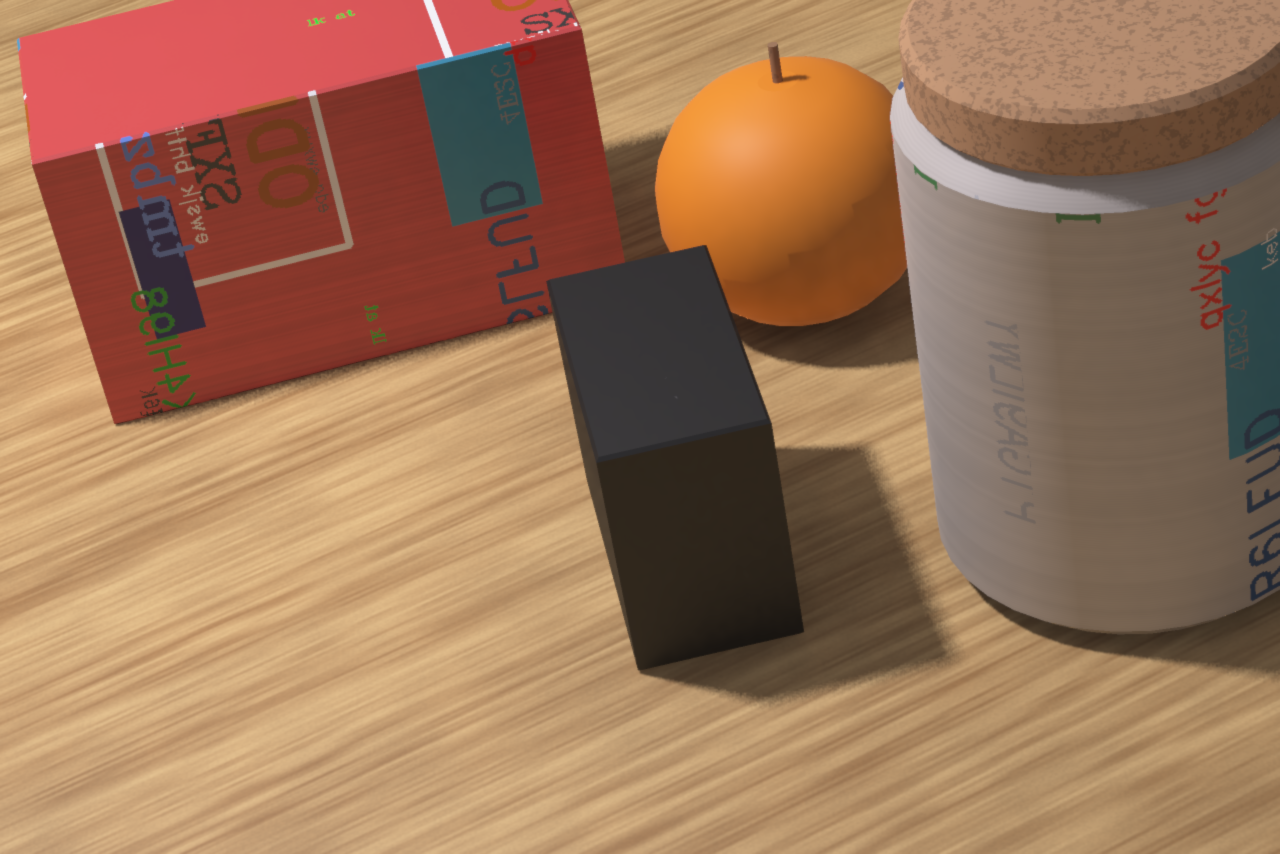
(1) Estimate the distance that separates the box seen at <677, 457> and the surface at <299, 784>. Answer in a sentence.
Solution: The distance separating the box seen at <677, 457> and the surface at <299, 784> is roughly 10.9 centimeters.
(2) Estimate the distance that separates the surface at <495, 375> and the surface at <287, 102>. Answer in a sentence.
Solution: The distance separating the surface at <495, 375> and the surface at <287, 102> is roughly 8.8 centimeters.
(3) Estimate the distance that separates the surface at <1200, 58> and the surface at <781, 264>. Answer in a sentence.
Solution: The distance separating the surface at <1200, 58> and the surface at <781, 264> is roughly 16.5 centimeters.
